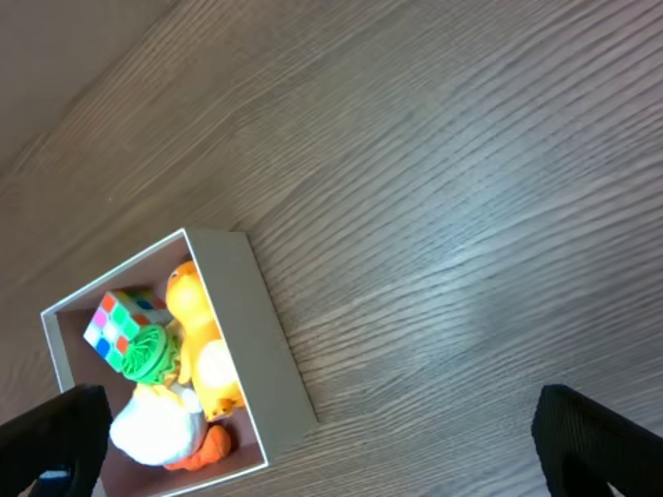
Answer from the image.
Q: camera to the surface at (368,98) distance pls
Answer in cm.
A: I'd say 39.6 cm.
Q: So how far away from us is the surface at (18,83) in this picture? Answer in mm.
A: 484 mm, roughly.
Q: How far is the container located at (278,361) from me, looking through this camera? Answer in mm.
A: Close to 391 mm.
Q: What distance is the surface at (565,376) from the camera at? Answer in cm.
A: Approximately 33.3 cm.
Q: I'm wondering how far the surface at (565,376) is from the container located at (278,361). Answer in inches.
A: Roughly 8.9 in.
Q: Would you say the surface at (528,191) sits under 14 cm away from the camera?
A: no
